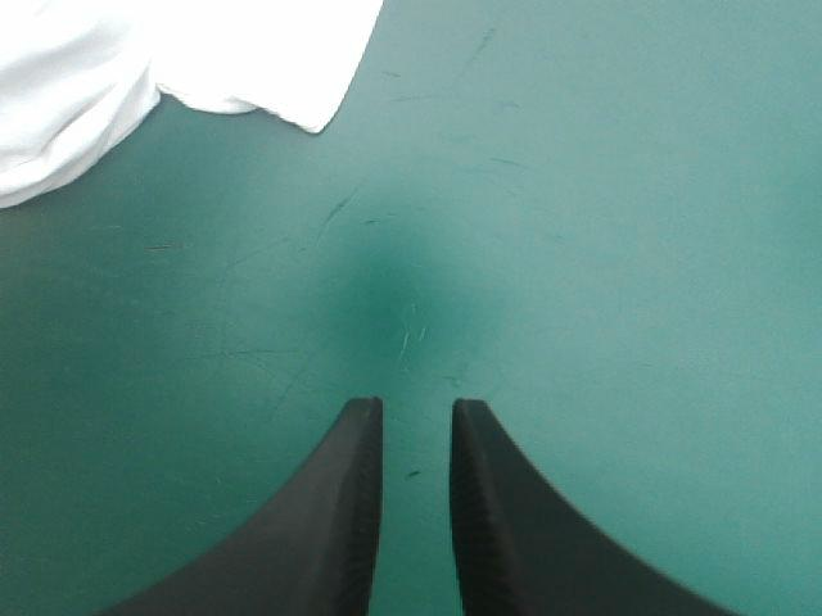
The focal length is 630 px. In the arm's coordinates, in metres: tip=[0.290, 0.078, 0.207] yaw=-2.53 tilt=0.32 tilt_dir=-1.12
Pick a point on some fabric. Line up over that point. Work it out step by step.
Fabric: pixel (86, 64)
Where the gripper would land: (395, 344)
Error right in the picture ≈ -0.109 m
Error up in the picture ≈ 0.099 m
Picture right, in the arm's axes = (cos(yaw), sin(yaw)) = (cos(-2.53), sin(-2.53)) = (-0.819, -0.574)
Picture up, in the arm's axes = (-sin(yaw), cos(yaw)) = (0.574, -0.819)
Move = error right · picture right + error up · picture up = -0.109 · (-0.819, -0.574) + 0.099 · (0.574, -0.819) = (0.146, -0.019) m
New position = tip + move = (0.290, 0.078) + (0.146, -0.019) = (0.436, 0.059) m
Length of the move = √(0.146² + (-0.019)²) = 0.147 m
Lined up to begin with (within 0.02 m)? 0.147 ≥ 0.02, so no
